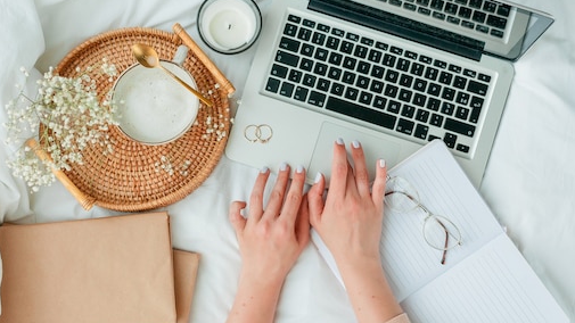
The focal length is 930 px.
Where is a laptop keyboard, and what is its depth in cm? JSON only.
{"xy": [378, 84], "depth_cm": 118.3}
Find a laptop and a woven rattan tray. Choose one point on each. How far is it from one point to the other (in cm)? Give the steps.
Laptop: pixel (376, 64), depth ~ 118.7 cm
Woven rattan tray: pixel (140, 160), depth ~ 118.2 cm
Difference in the image plane ~ 32.4 cm
Depth difference = 118.7 - 118.2 = 0.5 cm
Straight-line distance = sqrt(difference in the image plane**2 + depth difference**2) = sqrt(32.4**2 + 0.5**2) = 32.4 cm
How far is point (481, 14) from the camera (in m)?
1.14
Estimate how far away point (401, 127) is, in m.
1.18
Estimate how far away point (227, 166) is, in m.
1.21
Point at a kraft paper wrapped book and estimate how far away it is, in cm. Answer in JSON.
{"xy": [85, 278], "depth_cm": 115.3}
